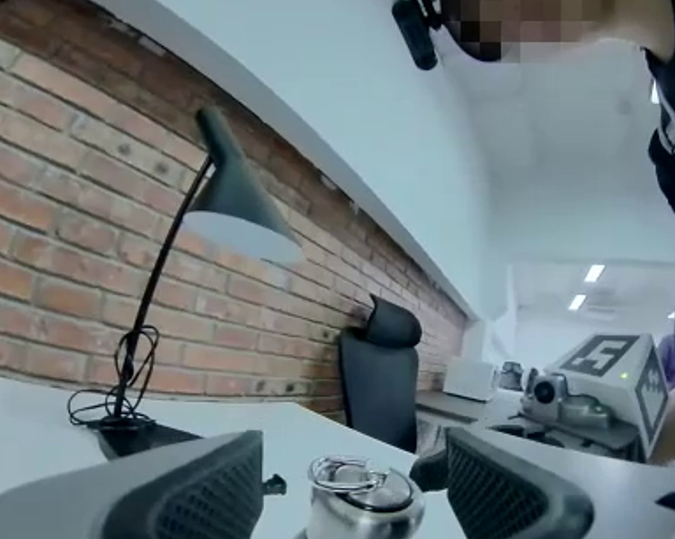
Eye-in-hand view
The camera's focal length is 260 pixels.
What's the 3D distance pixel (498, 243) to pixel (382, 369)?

distance from pixel (498, 243) to pixel (382, 369) is roughly 205.6 centimeters

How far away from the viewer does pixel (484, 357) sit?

The image puts pixel (484, 357) at a depth of 204.9 centimeters.

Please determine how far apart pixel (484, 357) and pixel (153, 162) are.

The actual distance between pixel (484, 357) and pixel (153, 162) is close to 250.5 centimeters.

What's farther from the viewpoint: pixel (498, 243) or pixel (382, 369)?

Between pixel (382, 369) and pixel (498, 243), the one that lies farther from the camera is pixel (498, 243).

